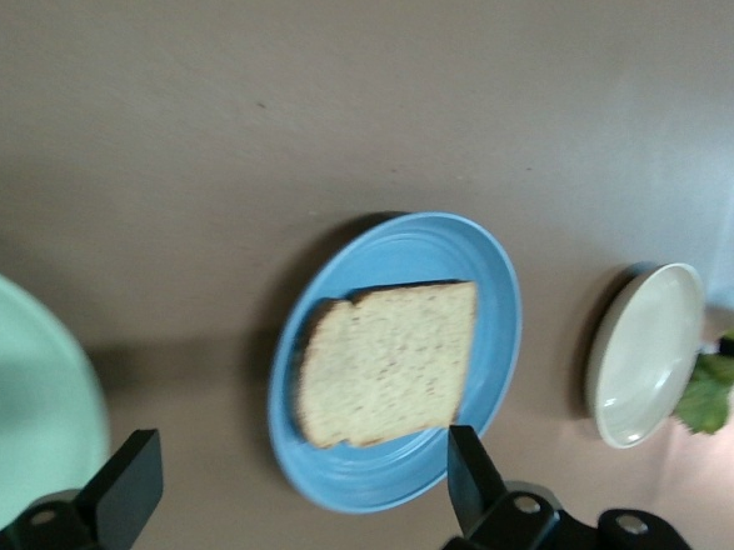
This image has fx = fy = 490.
Q1. Please indicate whether the robot's gripper is to the left or right of the bread slice in the image.
A1. left

Q2. In terms of horizontal position, does the gripper sit left of the blue plate at <418, 246>?
A2. yes

Q3. Starting at the blue plate at <418, 246> in the picture, would you move down or up to reach the bread slice?
A3. down

